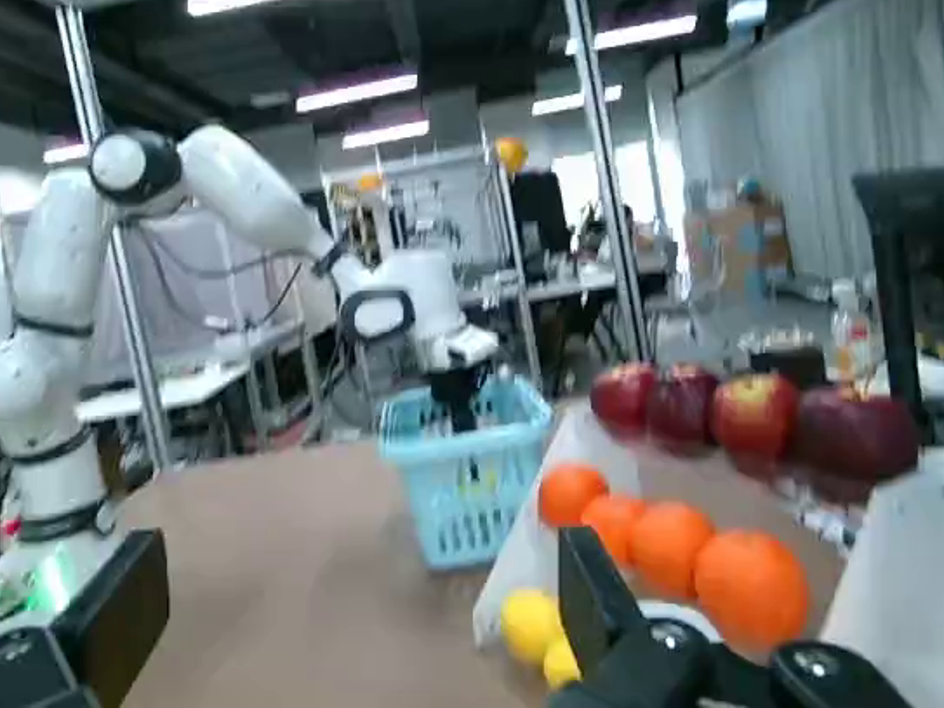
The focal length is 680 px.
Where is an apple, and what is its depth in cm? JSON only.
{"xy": [678, 407], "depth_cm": 60.7}
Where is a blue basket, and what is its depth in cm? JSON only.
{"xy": [466, 480], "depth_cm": 84.4}
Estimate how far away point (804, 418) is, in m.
0.51
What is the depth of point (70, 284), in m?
0.88
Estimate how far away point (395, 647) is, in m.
0.74
